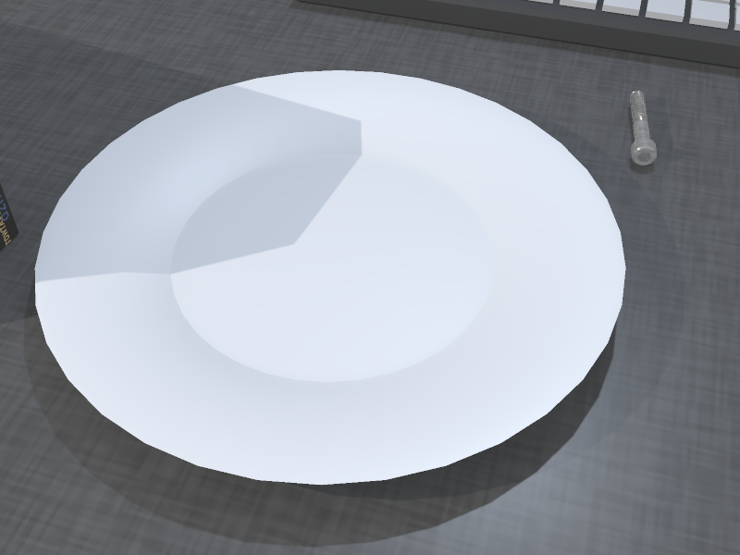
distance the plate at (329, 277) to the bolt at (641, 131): 142 millimeters
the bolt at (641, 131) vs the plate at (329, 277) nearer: The plate
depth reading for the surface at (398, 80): 371 millimeters
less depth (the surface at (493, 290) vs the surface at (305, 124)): The surface at (493, 290)
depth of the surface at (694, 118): 377 millimeters
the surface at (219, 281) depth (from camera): 307 millimeters
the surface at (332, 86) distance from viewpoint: 370 millimeters
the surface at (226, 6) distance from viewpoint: 440 millimeters
